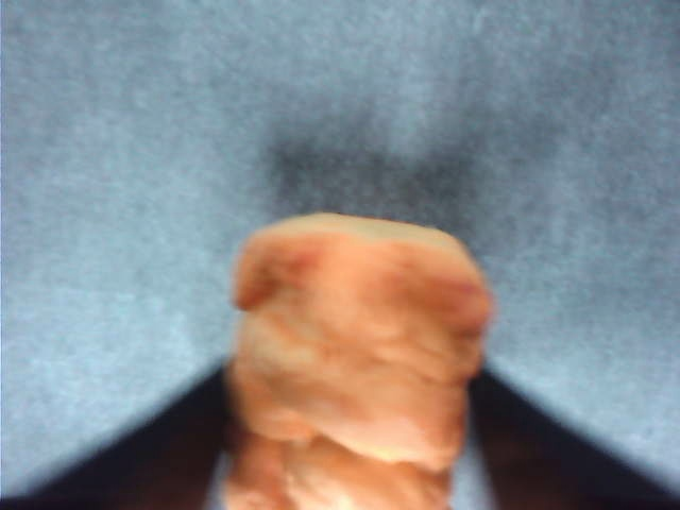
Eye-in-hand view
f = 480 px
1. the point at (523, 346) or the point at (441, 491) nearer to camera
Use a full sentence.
Of the point at (523, 346) and the point at (441, 491), the lower depth value goes to the point at (441, 491).
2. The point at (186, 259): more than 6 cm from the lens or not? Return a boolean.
True
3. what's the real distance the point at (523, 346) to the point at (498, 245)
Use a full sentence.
A string stretched from the point at (523, 346) to the point at (498, 245) would measure 2.9 cm.
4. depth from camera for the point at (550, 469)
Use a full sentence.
The estimated depth of the point at (550, 469) from the camera is 7.2 cm.
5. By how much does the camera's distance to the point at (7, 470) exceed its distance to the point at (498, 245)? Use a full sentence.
How much farther the point at (7, 470) is than the point at (498, 245) from the camera: 5.3 cm.
